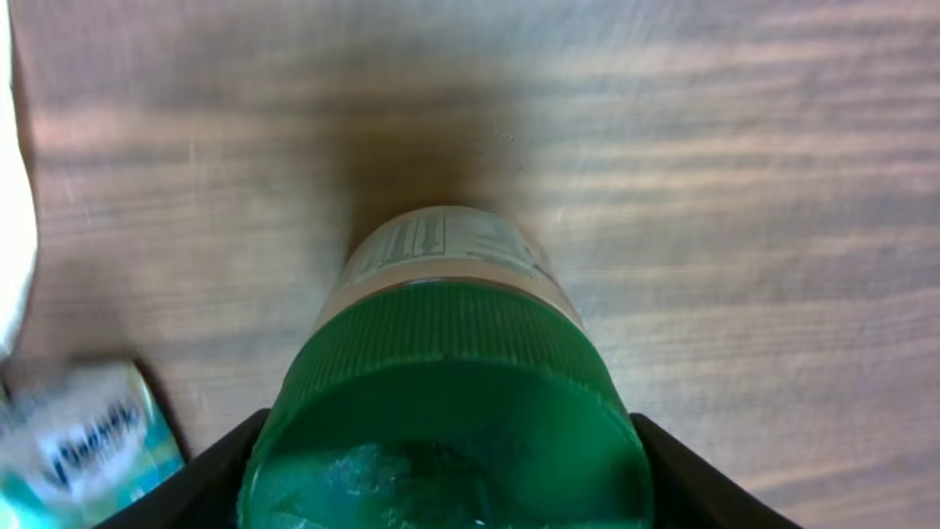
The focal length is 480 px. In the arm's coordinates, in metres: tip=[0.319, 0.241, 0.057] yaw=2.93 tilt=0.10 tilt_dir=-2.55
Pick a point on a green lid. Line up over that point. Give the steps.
Green lid: at (448, 425)
Spot straight below the gripper: (464, 437)
Error right in the picture ≈ -0.004 m
Error up in the picture ≈ 0.019 m
Picture right, in the arm's axes = (cos(yaw), sin(yaw)) = (cos(2.93), sin(2.93)) = (-0.978, 0.210)
Picture up, in the arm's axes = (-sin(yaw), cos(yaw)) = (-0.210, -0.978)
Move = error right × picture right + error up × picture up = -0.004 × (-0.978, 0.210) + 0.019 × (-0.210, -0.978) = (0.000, -0.019) m
New position = tip + move = (0.319, 0.241) + (0.000, -0.019) = (0.319, 0.222) m
Length of the move = √(0.000² + (-0.019)²) = 0.019 m
Lined up before moving (within 0.02 m)? 0.019 < 0.02, so yes
